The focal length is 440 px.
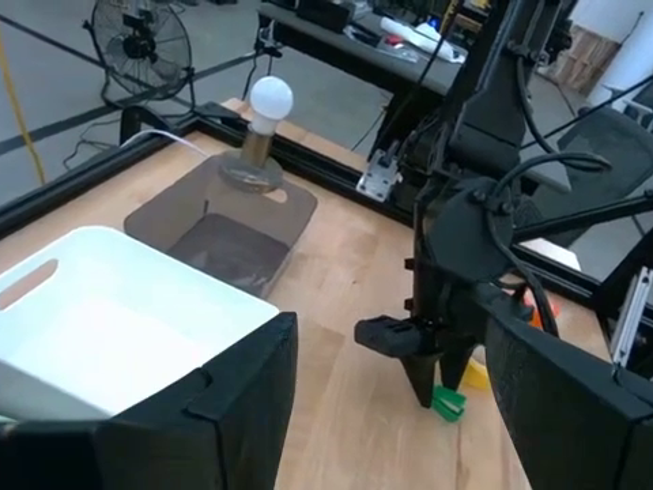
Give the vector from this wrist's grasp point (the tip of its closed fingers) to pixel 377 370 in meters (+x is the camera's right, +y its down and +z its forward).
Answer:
(0.038, 0.111, 0.346)

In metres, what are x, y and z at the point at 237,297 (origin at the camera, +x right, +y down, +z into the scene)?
(-0.073, 0.043, 0.369)

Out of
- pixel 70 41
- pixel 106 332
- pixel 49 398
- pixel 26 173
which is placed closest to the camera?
pixel 49 398

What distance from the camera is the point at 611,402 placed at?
6.1 cm

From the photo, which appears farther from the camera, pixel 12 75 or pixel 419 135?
pixel 12 75

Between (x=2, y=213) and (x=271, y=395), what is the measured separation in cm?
47.0

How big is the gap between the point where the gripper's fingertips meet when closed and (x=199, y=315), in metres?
0.31

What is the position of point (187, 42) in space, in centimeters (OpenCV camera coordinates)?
(-71.9, -104.6, 231.4)

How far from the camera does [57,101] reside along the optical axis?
88.85 inches

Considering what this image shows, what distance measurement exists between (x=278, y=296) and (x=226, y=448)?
0.44m

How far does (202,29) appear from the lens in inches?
142.68

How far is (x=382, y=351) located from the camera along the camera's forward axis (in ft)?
1.21

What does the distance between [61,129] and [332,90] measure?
6.202ft

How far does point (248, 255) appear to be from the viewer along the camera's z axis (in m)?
0.53

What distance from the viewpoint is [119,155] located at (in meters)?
0.57

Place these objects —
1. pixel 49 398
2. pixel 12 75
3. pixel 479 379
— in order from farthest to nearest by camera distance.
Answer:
pixel 12 75 > pixel 479 379 > pixel 49 398

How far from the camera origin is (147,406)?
0.210 ft

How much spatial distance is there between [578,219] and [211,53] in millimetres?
3207

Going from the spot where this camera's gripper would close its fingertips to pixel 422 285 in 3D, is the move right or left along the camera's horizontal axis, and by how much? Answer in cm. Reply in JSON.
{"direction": "right", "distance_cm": 6.7}

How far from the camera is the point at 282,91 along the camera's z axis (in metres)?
0.58

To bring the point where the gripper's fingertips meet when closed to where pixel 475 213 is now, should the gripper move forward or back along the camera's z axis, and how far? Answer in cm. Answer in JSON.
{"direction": "forward", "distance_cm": 21.4}

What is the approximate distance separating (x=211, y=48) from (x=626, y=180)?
9.950 ft

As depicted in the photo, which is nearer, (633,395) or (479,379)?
(633,395)

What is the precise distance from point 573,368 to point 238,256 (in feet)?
1.55

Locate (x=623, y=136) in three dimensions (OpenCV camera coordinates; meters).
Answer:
(0.907, -0.330, 1.293)

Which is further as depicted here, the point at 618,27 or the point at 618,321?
the point at 618,27

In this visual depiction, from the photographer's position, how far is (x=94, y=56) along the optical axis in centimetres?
276.7
